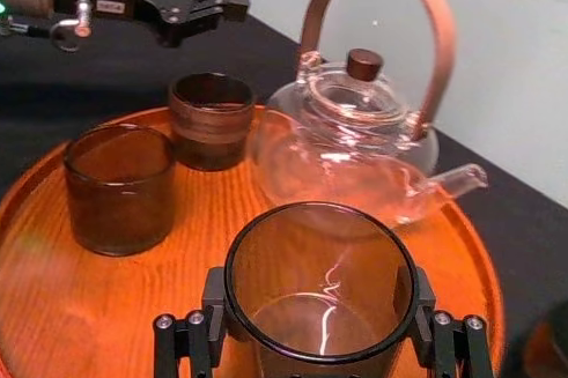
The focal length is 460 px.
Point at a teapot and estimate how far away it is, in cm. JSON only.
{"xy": [337, 138], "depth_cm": 31.8}
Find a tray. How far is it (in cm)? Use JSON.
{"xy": [67, 312], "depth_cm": 25.1}
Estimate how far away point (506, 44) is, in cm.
46.5
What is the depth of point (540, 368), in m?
0.230
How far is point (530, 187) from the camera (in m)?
0.459
